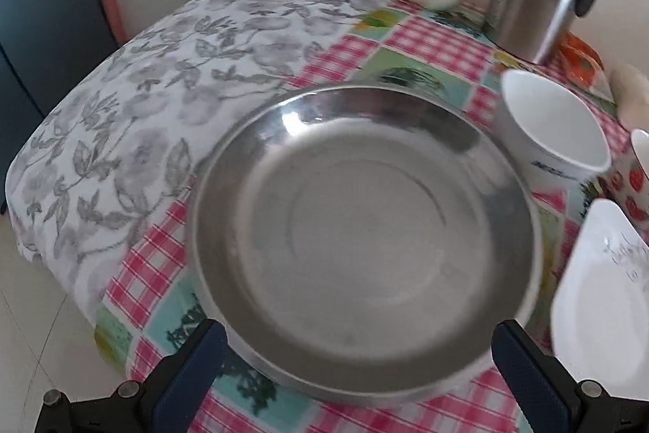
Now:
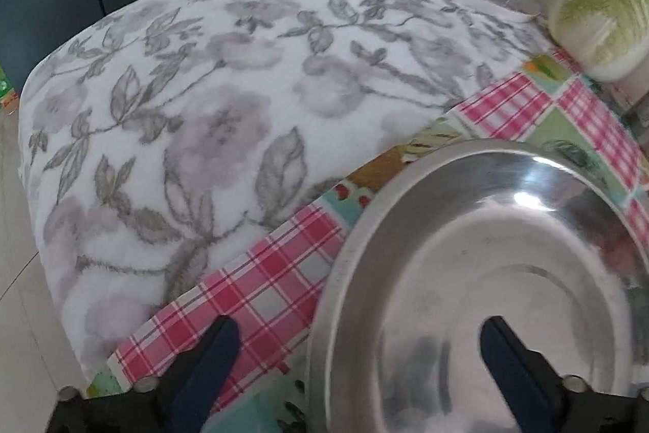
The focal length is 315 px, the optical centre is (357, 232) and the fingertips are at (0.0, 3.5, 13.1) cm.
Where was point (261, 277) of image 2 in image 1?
[175, 221]
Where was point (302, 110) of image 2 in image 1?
[184, 126]
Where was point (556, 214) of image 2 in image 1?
[371, 120]
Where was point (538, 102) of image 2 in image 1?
[362, 50]
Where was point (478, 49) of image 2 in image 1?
[310, 33]
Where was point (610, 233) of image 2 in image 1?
[425, 115]
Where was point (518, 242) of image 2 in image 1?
[339, 148]
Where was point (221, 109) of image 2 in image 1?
[139, 145]
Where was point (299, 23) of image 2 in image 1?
[177, 71]
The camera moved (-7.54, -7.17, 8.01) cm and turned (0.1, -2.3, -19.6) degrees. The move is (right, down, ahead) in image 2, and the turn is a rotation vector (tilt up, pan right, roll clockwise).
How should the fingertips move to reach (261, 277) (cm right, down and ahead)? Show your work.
Same point in image 1: (175, 221)
Lens distortion: too large to triangulate
Estimated depth ≈ 13.2 cm
Right of the camera ≈ -4.2 cm
Down from the camera ≈ 2.0 cm
Offset = (right, down, depth) − fingertips = (-4.2, 2.0, 13.2) − (0.0, 3.5, 13.1) = (-4.2, -1.5, 0.1) cm
Would the fingertips close on that exact spot? maybe
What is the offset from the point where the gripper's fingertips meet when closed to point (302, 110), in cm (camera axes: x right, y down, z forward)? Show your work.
Same point in image 1: (184, 126)
Lens distortion: too large to triangulate
Estimated depth ≈ 17.5 cm
Right of the camera ≈ -3.2 cm
Down from the camera ≈ -7.2 cm
Offset = (right, down, depth) − fingertips = (-3.2, -7.2, 17.5) − (0.0, 3.5, 13.1) = (-3.2, -10.7, 4.4) cm
Would the fingertips close on that exact spot? no
